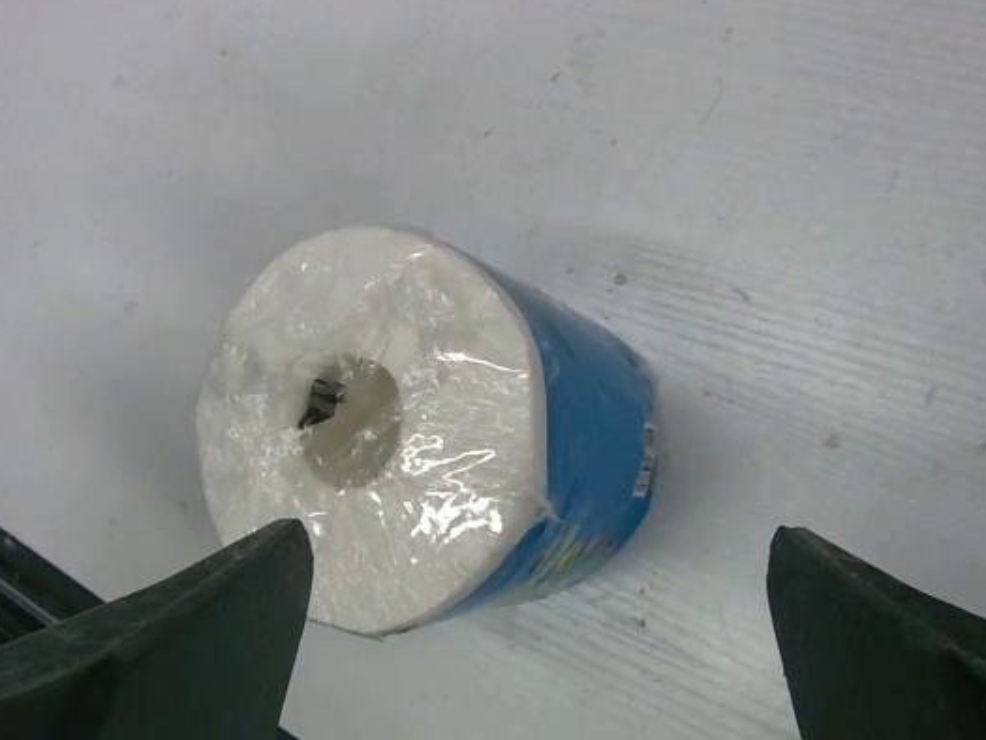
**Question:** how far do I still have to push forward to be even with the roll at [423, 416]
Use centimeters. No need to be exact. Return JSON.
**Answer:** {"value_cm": 5}

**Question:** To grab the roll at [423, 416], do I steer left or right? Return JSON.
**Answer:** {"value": "left"}

